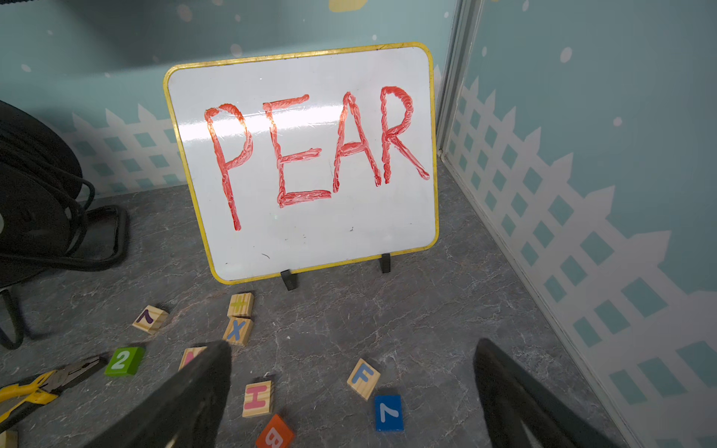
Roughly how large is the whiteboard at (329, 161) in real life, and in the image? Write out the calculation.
Real span ≈ 35.3 cm
Edges: (187, 176), (435, 151)
Span in pixels = √((435 − 187)² + (176 − 151)²) = 249 px
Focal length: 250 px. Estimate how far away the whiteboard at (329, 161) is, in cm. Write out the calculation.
Distance = focal length × real span / span in pixels = 250 × 35.3 / 249 = 35.4 cm
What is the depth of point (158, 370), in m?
0.33
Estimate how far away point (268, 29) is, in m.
0.45
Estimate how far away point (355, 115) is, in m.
0.35
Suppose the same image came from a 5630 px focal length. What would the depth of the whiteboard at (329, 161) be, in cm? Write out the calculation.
Distance = focal length × real span / span in pixels = 5630 × 35.3 / 249 = 798.1 cm
